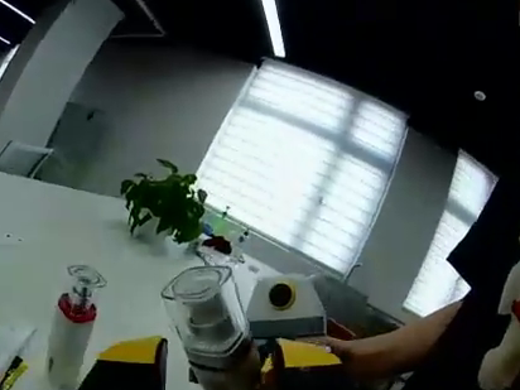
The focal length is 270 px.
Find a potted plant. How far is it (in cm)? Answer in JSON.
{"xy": [165, 202], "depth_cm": 99.4}
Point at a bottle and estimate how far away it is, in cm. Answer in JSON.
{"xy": [76, 313], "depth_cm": 23.9}
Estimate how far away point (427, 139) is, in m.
2.088
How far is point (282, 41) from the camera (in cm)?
203.5
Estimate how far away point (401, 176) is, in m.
2.161
